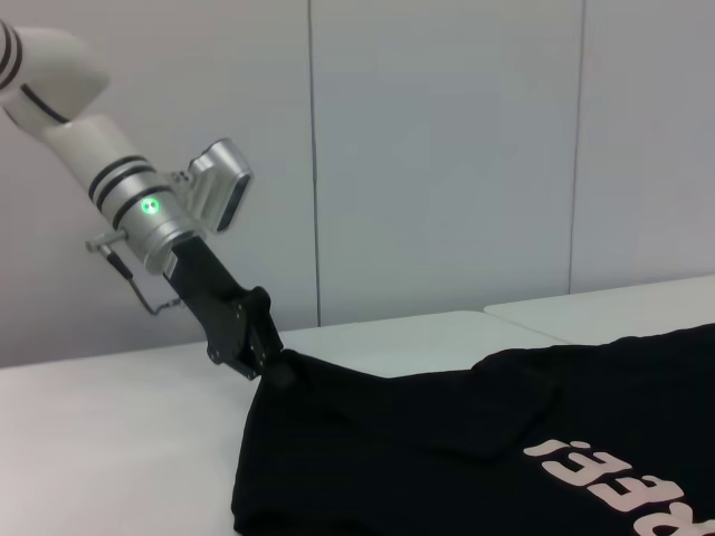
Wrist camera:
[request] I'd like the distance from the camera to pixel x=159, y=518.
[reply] About 41.7 centimetres
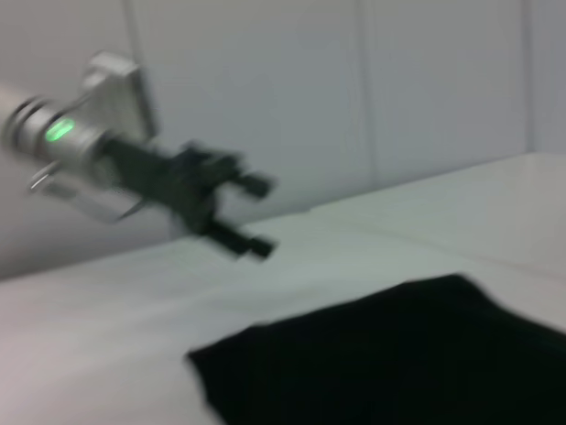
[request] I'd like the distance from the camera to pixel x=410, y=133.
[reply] About 106.9 centimetres
